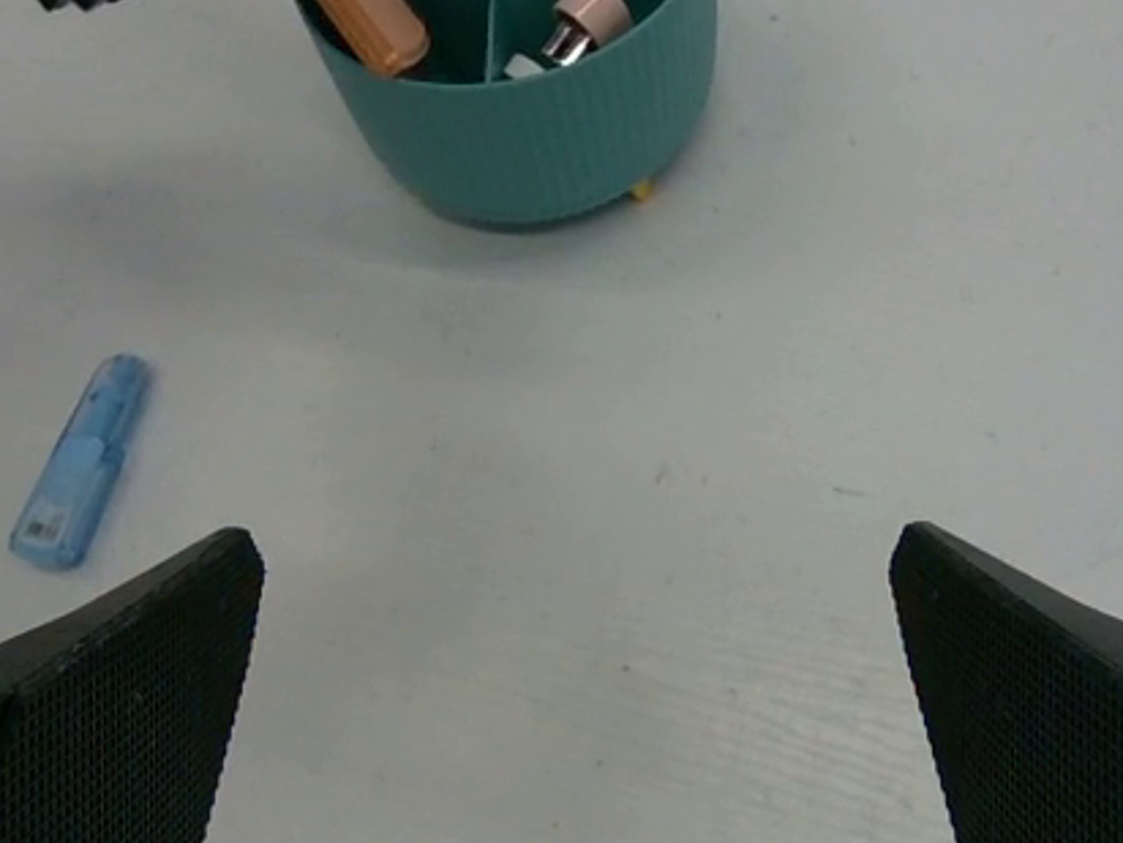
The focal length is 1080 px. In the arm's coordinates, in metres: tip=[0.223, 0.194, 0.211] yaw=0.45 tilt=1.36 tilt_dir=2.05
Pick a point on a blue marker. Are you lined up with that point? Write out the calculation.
Blue marker: pixel (58, 522)
Where the gripper would land if lowered vertically: (688, 769)
Gap right in the picture ≈ -0.218 m
Gap up in the picture ≈ 0.085 m
Picture right, in the arm's axes = (cos(yaw), sin(yaw)) = (cos(0.45), sin(0.45)) = (0.900, 0.435)
Picture up, in the arm's axes = (-sin(yaw), cos(yaw)) = (-0.435, 0.900)
Move = gap right × picture right + gap up × picture up = -0.218 × (0.900, 0.435) + 0.085 × (-0.435, 0.900) = (-0.233, -0.018) m
New position = tip + move = (0.223, 0.194) + (-0.233, -0.018) = (-0.010, 0.176) m
Length of the move = √((-0.233)² + (-0.018)²) = 0.234 m
Lined up (within 0.02 m)? 0.234 ≥ 0.02, so no
